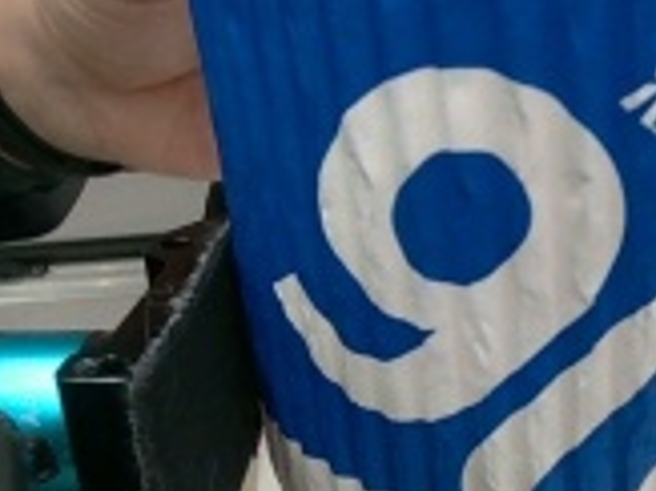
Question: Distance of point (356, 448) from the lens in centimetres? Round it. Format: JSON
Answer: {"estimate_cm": 9}

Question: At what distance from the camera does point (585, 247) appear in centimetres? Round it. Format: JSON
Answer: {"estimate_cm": 7}

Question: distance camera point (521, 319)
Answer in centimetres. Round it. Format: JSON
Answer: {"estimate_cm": 7}

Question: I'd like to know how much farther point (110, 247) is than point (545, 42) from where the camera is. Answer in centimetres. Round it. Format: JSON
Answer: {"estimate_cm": 163}

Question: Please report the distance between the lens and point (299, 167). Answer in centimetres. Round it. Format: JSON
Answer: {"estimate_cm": 8}

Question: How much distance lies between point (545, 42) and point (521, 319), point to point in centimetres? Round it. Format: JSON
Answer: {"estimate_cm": 2}

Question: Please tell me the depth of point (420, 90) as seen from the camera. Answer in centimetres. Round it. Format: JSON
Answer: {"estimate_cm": 7}

